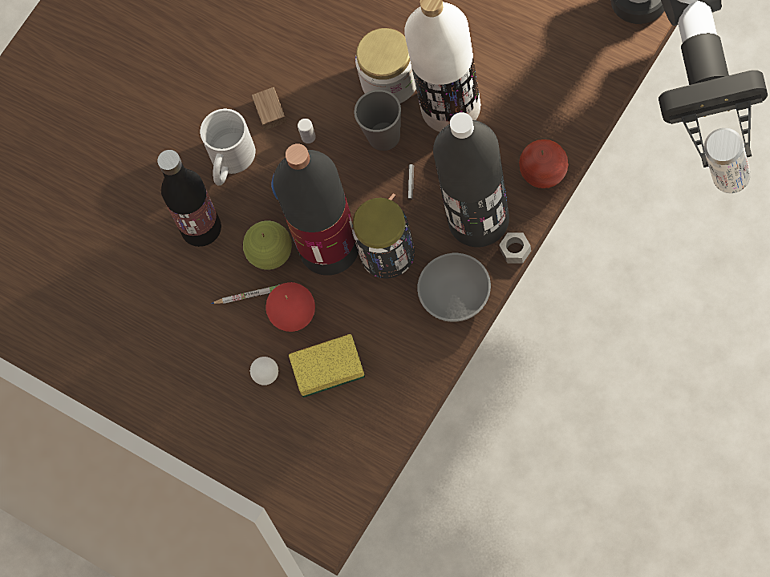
The sponge at (326, 365): how wide? Tell me briefly.
=> The sponge at (326, 365): about 0.07 m.
distance camera the cup at (379, 119)
Tell me briefly.
=> Around 3.15 m.
In the real world, how long is the sponge at (326, 365)? Answer in a sentence.
=> It's 0.09 m long.
